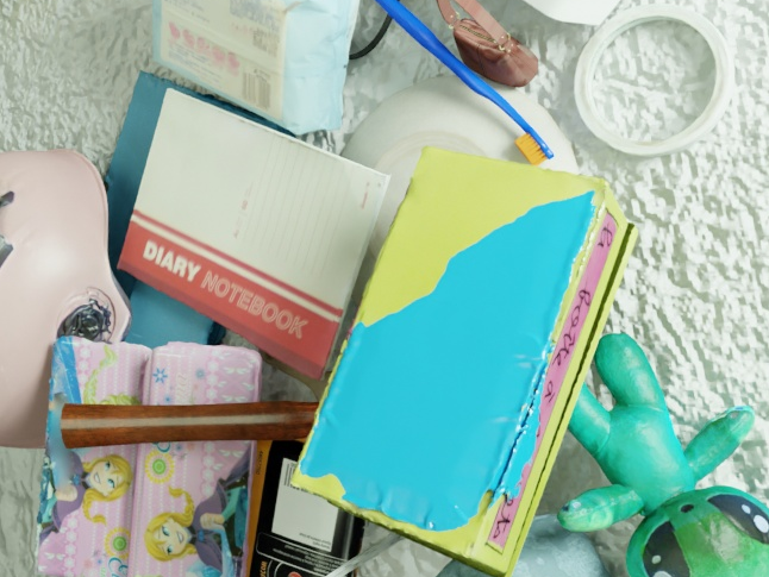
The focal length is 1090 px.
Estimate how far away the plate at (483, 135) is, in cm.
73.6
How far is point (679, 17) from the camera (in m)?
0.661
